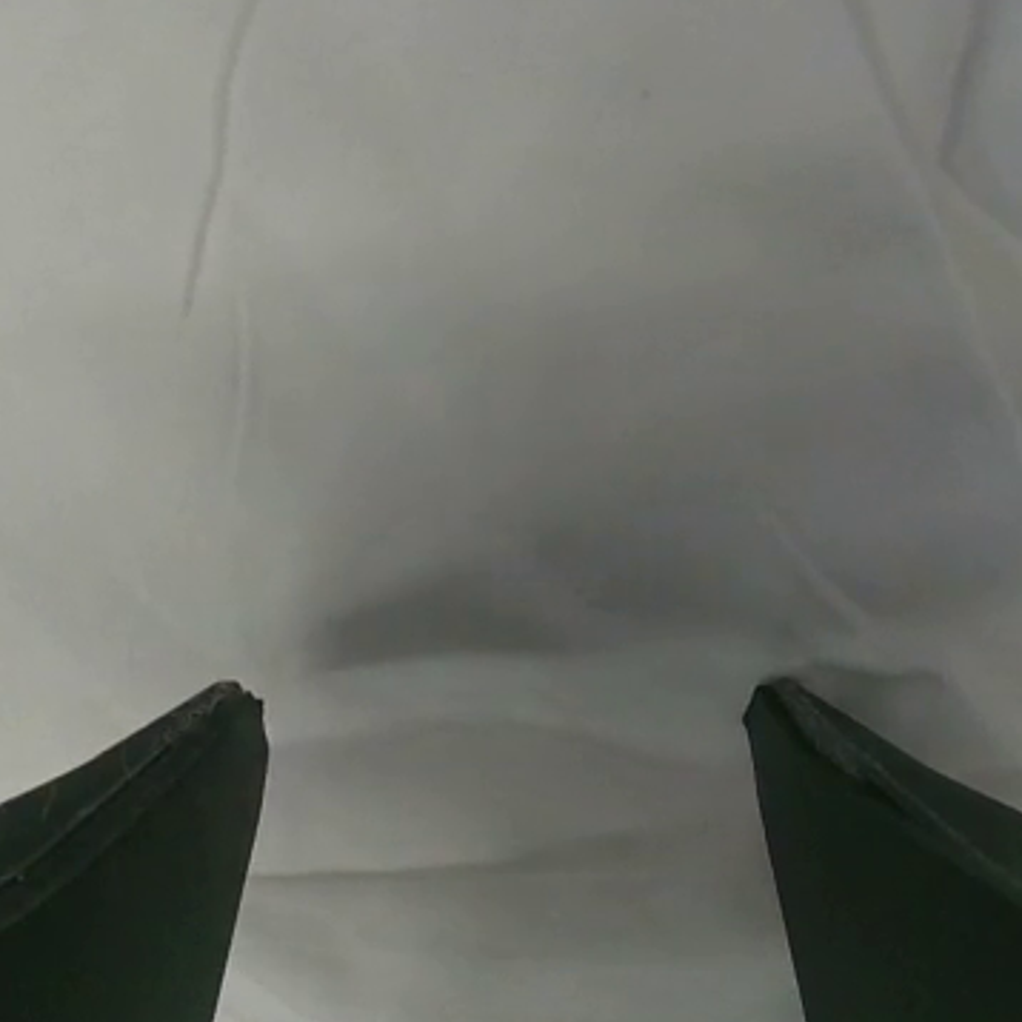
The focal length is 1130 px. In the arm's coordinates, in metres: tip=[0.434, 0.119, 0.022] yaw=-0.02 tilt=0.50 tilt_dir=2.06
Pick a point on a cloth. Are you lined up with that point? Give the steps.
Cloth: at (518, 301)
Going straight down, the gripper lands at: (526, 664)
Gap right in the image ≈ -0.001 m
Gap up in the image ≈ 0.052 m
Image right, in the arm's axes = (cos(yaw), sin(yaw)) = (cos(-0.02), sin(-0.02)) = (1.000, -0.020)
Image up, in the arm's axes = (-sin(yaw), cos(yaw)) = (0.020, 1.000)
Move = gap right · image right + gap up · image up = -0.001 · (1.000, -0.020) + 0.052 · (0.020, 1.000) = (0.000, 0.052) m
New position = tip + move = (0.434, 0.119) + (0.000, 0.052) = (0.434, 0.171) m
Distance to move = √(0.000² + 0.052²) = 0.052 m
Lined up (within 0.02 m)? 0.052 ≥ 0.02, so no
